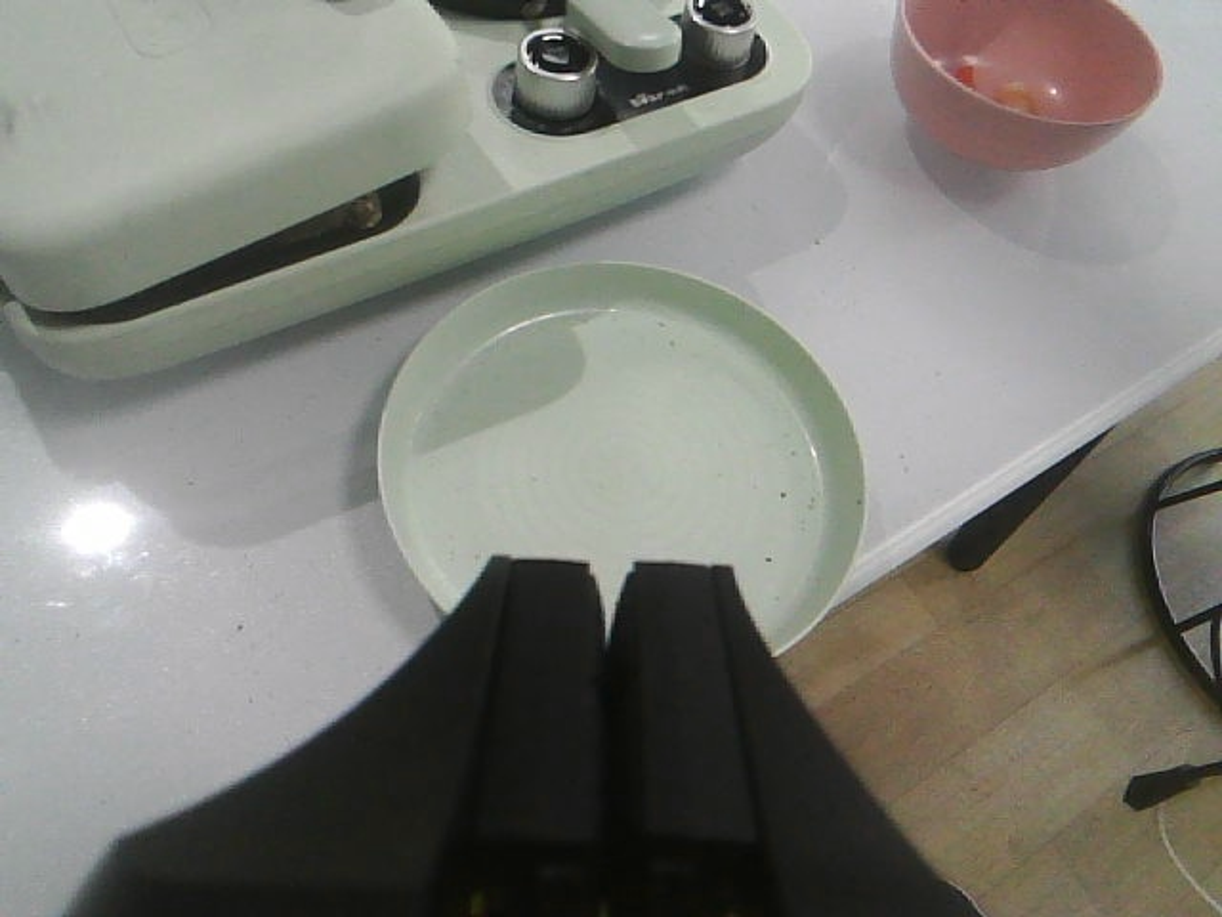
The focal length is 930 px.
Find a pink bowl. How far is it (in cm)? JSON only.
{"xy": [1020, 85], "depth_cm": 52.0}
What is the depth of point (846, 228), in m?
0.465
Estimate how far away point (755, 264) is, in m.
0.442
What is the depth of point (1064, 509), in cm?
131.0
